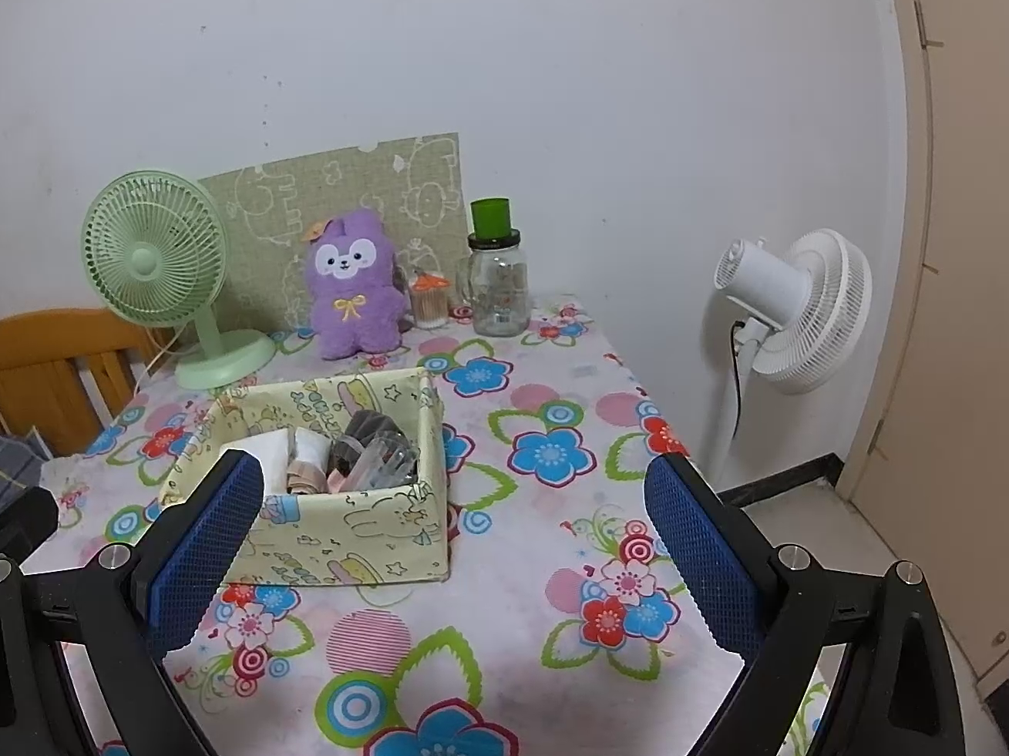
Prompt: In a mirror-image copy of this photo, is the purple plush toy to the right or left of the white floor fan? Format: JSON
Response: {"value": "right"}

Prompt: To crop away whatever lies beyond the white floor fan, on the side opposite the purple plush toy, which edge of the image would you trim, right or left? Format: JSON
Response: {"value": "right"}

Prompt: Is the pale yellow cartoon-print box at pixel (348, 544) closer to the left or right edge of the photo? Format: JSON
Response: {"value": "left"}

